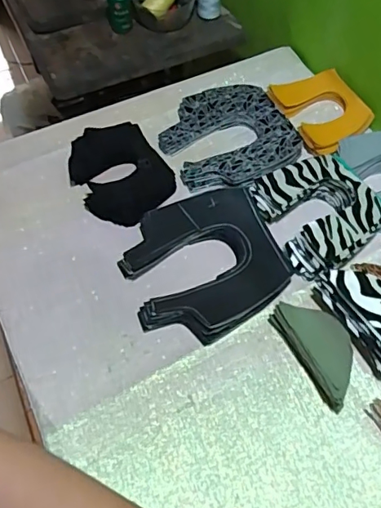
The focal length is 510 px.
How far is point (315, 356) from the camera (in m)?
0.55
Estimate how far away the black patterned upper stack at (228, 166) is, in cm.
78.5
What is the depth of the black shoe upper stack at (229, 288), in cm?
64.1
